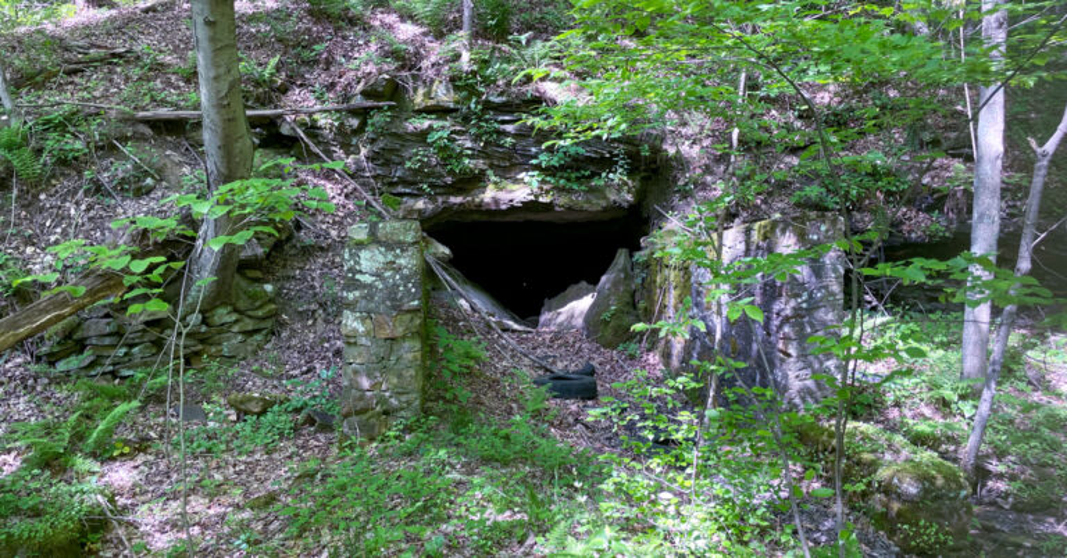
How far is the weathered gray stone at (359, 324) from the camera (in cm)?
430.1
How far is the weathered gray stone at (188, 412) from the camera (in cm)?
451.2
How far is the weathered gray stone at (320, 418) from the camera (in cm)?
453.7
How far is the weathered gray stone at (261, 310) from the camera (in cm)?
559.0
